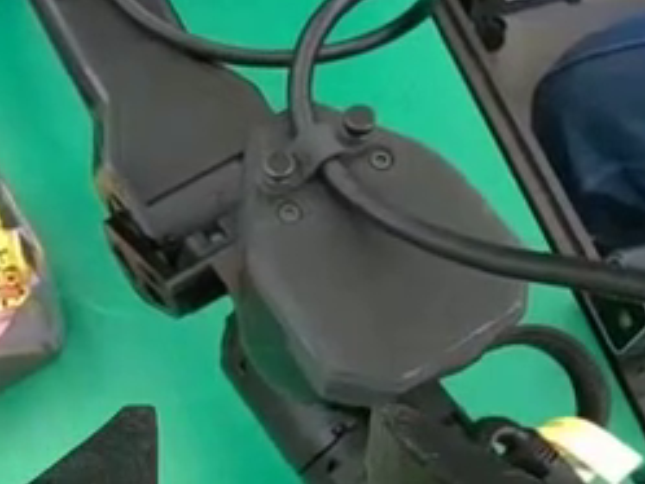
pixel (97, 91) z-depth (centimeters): 28.4
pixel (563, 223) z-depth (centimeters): 53.7
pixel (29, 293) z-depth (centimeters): 46.0
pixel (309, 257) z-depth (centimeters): 21.7
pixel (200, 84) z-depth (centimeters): 29.0
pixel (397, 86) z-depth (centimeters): 59.8
